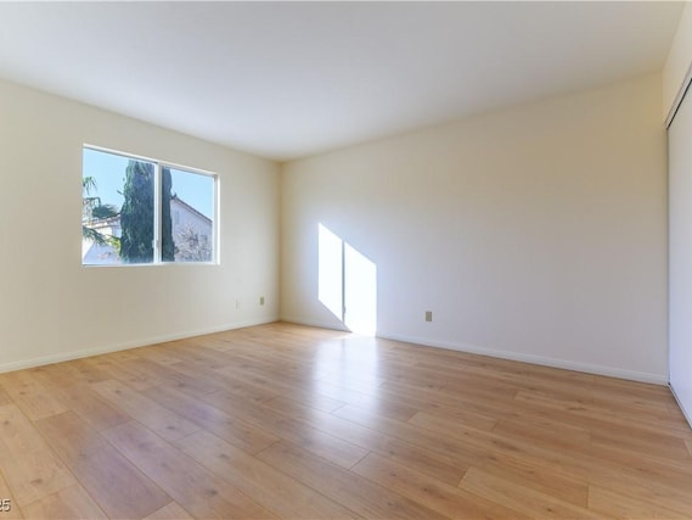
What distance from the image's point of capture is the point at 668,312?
2690mm

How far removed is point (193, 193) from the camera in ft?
13.7

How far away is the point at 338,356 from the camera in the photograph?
11.1 feet

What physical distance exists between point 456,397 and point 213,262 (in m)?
3.29

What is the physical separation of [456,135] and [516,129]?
0.56m

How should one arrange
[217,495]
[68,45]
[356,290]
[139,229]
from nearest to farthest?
1. [217,495]
2. [68,45]
3. [139,229]
4. [356,290]

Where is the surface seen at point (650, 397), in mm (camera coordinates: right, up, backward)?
(2090, -948, -2463)

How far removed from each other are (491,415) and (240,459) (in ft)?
4.89

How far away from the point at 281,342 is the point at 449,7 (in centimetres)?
330

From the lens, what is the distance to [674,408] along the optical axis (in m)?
2.29

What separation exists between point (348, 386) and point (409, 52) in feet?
8.00

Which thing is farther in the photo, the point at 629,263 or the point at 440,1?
the point at 629,263

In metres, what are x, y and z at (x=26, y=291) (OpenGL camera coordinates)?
(-2.74, -0.27, -2.81)

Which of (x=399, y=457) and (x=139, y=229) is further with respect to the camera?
(x=139, y=229)

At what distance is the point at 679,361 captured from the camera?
236cm

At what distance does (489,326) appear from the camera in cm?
346

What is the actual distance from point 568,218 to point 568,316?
2.77 feet

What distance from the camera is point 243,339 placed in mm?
3991

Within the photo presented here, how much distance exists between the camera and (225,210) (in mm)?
4435

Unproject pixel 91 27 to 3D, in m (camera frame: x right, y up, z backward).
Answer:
(-1.59, 1.45, -2.07)

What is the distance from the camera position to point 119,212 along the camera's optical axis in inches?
137

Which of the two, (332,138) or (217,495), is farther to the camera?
(332,138)

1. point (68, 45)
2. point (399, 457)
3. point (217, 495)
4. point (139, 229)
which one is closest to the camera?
point (217, 495)
